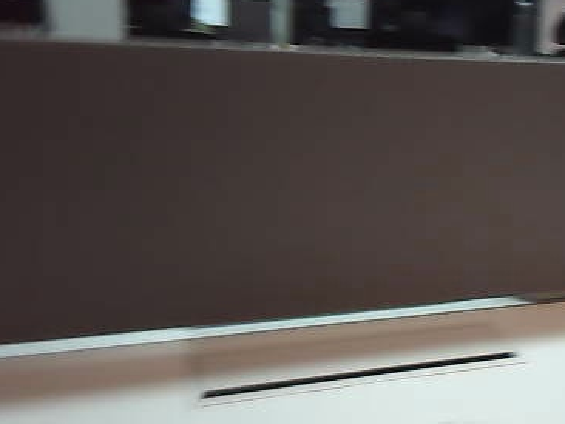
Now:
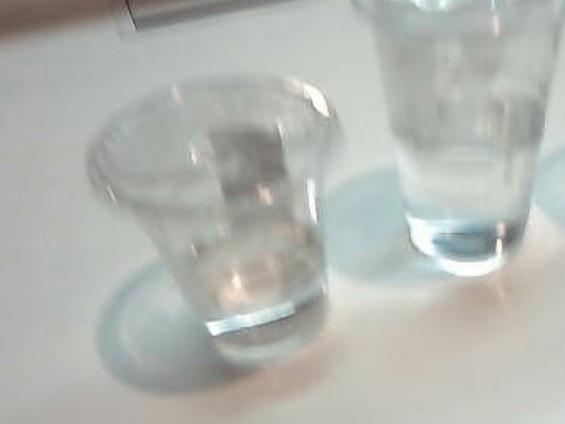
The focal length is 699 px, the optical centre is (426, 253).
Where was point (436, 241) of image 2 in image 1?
out of view
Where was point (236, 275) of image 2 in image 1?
out of view
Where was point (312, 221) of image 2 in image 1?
out of view
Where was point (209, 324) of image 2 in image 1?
out of view
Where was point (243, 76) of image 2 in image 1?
out of view
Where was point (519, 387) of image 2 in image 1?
out of view
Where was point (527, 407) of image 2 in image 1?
out of view
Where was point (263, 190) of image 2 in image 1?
out of view
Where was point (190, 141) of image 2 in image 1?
out of view
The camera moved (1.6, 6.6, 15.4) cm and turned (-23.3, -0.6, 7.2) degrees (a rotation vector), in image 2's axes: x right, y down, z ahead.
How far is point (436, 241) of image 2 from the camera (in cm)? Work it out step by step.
Match in image 1: out of view, so can't triangulate
Depth by eye ≈ 35.5 cm
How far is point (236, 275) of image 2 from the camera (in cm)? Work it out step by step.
Match in image 1: out of view, so can't triangulate
Depth by eye ≈ 28.5 cm
